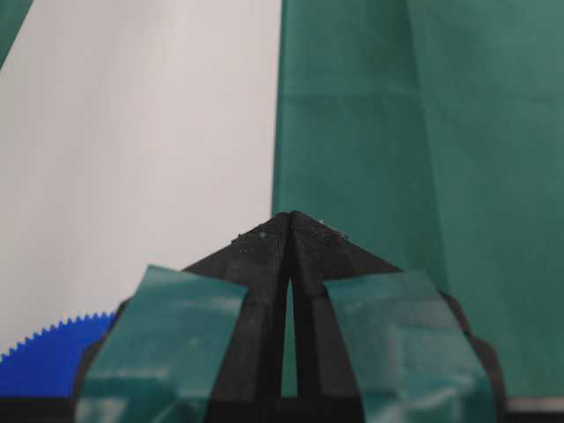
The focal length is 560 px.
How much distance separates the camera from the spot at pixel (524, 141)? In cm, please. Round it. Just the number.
41
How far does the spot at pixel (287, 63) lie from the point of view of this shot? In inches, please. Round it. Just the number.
18
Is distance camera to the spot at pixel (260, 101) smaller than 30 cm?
No.
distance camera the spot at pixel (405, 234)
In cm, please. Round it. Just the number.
36
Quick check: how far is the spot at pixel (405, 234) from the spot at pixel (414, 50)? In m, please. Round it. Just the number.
0.18
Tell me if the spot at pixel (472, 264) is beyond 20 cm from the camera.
Yes.
